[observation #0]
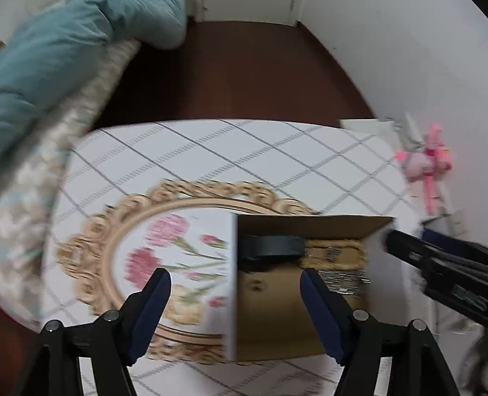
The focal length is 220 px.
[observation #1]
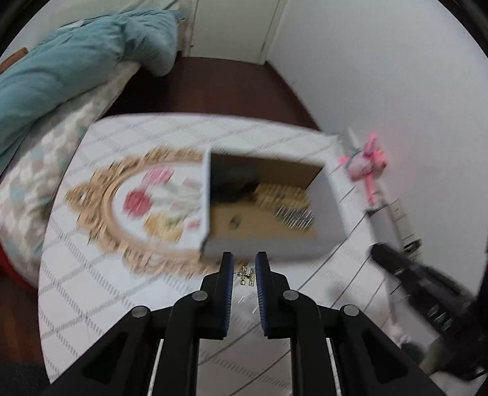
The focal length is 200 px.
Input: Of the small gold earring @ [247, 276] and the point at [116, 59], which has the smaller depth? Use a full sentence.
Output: Of the two, the small gold earring @ [247, 276] and the point at [116, 59], the one nearest the camera is the small gold earring @ [247, 276].
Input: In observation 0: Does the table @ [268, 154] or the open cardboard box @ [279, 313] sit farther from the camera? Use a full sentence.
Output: Between the table @ [268, 154] and the open cardboard box @ [279, 313], the object deeper in the scene is the table.
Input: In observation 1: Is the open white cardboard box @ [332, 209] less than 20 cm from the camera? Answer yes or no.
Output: No
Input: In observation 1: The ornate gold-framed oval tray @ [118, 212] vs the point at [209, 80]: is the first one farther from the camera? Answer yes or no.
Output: No
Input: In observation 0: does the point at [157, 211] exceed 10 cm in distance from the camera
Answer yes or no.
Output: Yes
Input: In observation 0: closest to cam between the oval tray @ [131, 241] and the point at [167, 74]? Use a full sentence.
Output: For the oval tray @ [131, 241] versus the point at [167, 74], closer to the camera is the oval tray @ [131, 241].
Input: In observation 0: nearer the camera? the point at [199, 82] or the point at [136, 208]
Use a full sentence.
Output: Between the point at [199, 82] and the point at [136, 208], the one closer to the camera is the point at [136, 208].
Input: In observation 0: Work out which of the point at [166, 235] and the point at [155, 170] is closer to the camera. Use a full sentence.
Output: Out of the point at [166, 235] and the point at [155, 170], closest to the camera is the point at [166, 235].
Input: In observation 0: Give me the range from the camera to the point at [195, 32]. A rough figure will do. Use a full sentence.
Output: The point at [195, 32] appears at a camera distance of 139 cm.
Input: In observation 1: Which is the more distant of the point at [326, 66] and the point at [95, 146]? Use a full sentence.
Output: In terms of distance to the camera, between the point at [326, 66] and the point at [95, 146] the larger belongs to the point at [326, 66].
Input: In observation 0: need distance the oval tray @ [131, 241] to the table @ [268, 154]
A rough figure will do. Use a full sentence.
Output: Measured point to point, the oval tray @ [131, 241] and the table @ [268, 154] are 21 cm apart.
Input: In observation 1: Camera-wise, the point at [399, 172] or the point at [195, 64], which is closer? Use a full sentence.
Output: Between the point at [399, 172] and the point at [195, 64], the one more in the foreground is the point at [399, 172].
